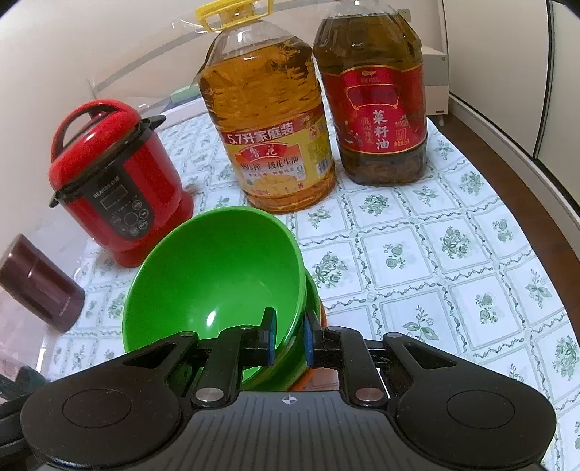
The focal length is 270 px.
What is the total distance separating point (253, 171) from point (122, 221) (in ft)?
0.744

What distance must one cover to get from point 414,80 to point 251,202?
0.332m

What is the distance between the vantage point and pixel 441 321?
255 millimetres

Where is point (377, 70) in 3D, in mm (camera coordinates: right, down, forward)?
(109, -209, 285)

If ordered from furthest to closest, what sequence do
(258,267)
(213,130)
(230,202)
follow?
(213,130), (230,202), (258,267)

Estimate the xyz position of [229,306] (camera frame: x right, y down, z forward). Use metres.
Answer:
(-0.048, 0.056, 0.208)

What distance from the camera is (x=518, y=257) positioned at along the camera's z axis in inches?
10.60

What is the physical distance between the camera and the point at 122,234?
1.282ft

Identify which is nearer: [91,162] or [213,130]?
[91,162]

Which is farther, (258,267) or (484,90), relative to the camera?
(484,90)

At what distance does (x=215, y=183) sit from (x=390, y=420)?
1.840ft

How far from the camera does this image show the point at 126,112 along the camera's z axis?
0.353 meters

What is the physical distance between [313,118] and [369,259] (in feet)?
0.687

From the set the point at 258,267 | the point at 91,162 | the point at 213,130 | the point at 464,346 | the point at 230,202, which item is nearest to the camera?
the point at 258,267

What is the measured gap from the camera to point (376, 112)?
0.334 metres

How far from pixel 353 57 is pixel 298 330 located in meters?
0.323

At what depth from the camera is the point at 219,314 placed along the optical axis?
0.208 meters

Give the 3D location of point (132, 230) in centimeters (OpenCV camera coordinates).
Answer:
(-25.7, -1.2, 39.6)

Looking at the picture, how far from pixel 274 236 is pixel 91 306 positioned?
45.7 cm

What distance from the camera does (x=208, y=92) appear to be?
0.329 metres

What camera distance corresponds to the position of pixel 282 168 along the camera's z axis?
39.0 cm

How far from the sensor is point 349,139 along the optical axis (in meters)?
0.399
